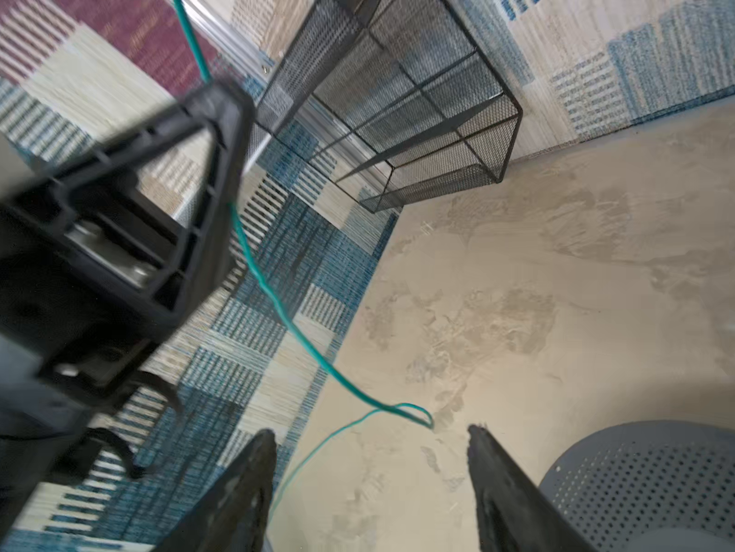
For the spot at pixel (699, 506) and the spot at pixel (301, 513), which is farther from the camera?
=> The spot at pixel (301, 513)
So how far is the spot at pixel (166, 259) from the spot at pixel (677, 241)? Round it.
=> ~17 inches
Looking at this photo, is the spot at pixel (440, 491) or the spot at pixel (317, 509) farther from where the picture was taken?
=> The spot at pixel (317, 509)
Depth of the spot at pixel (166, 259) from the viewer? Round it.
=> ~5 inches
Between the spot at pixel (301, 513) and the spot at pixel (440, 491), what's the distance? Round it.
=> ~11 inches
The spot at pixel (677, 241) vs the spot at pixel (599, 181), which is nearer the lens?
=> The spot at pixel (677, 241)
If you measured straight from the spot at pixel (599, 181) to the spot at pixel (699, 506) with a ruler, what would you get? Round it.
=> ~14 inches
